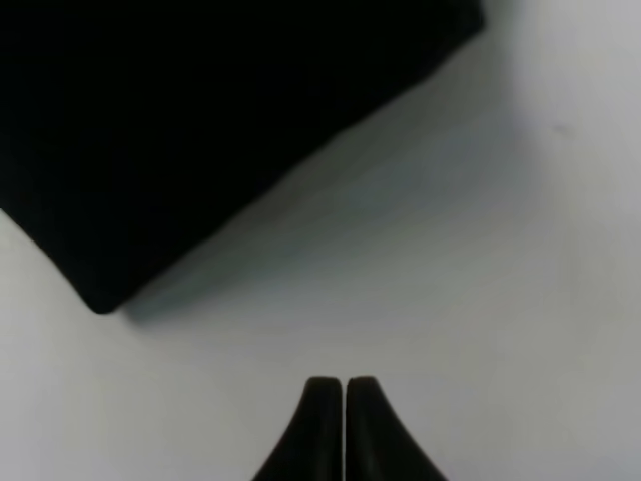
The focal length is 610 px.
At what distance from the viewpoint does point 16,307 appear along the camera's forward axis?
22.5 cm

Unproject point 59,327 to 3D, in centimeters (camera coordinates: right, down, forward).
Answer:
(-9.6, 3.1, 22.6)

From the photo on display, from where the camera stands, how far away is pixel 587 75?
7.58 inches

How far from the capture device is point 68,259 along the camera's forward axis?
0.203 metres

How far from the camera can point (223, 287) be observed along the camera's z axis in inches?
8.54

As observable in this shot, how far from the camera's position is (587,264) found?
20.3 cm

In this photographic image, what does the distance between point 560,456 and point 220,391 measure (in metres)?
0.122

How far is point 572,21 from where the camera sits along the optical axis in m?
0.190

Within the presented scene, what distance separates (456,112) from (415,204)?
0.106 ft

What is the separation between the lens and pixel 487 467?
21.8 centimetres

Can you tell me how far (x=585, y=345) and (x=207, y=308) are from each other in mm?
130

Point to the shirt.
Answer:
(201, 131)

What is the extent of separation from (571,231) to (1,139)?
186mm

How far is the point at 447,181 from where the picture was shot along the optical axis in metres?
0.202

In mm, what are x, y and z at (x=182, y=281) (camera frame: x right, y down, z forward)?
(-50, 14, 218)
